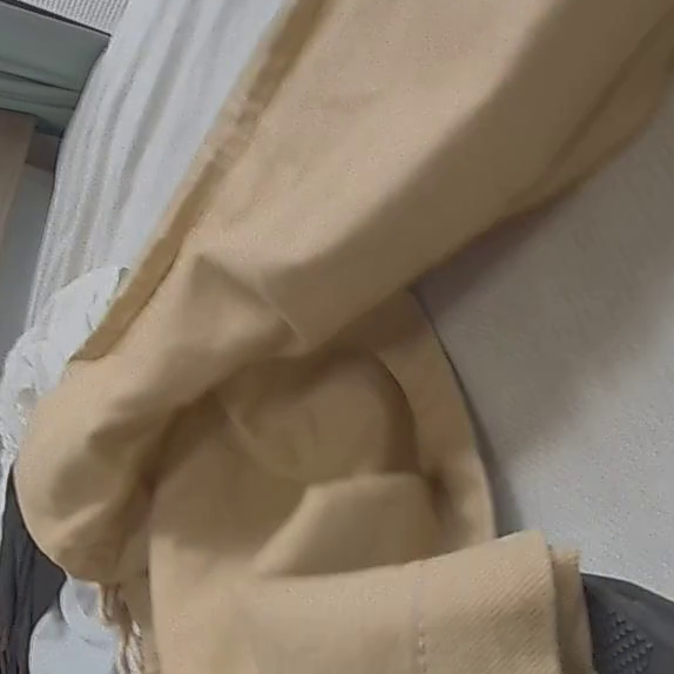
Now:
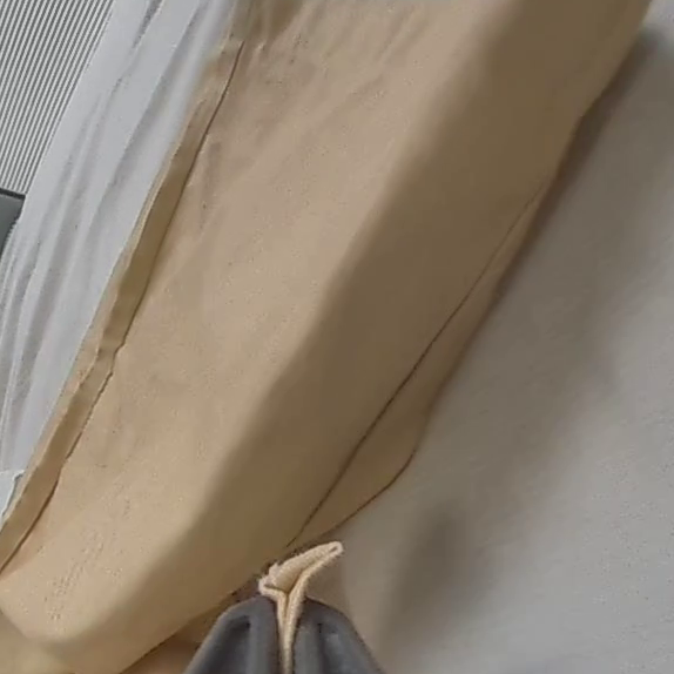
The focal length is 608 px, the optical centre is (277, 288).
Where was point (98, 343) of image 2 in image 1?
[239, 109]
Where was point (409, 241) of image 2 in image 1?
out of view
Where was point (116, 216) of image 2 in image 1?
[250, 2]
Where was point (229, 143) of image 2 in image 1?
out of view
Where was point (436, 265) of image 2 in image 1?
out of view
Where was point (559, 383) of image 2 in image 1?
out of view
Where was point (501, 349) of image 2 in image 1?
out of view
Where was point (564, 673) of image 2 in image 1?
out of view
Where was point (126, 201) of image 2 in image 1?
out of view
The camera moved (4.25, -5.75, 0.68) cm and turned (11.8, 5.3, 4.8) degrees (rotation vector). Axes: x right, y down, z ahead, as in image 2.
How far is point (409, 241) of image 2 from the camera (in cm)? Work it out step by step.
Match in image 1: out of view, so can't triangulate
Estimated depth ~ 9.5 cm
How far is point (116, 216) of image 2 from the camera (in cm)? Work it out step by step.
Match in image 1: (250, 2)
Lens distortion: too large to triangulate
Estimated depth ~ 41.3 cm
